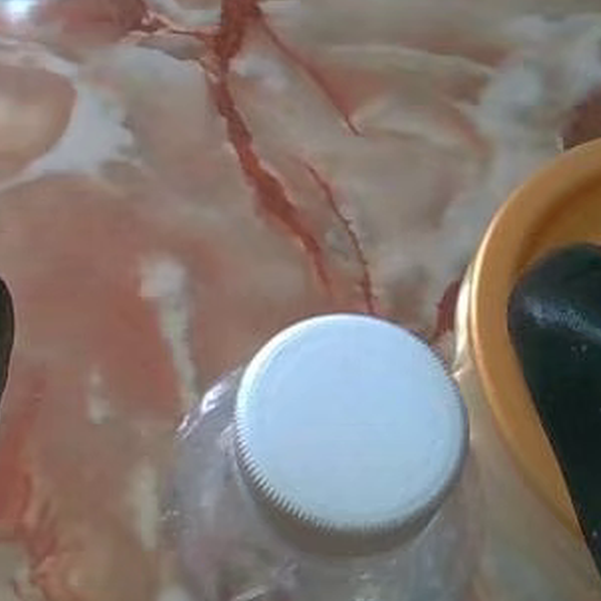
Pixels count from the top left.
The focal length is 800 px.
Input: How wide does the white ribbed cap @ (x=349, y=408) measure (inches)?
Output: 1.1 inches
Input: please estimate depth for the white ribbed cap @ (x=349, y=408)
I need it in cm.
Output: 9.5 centimetres
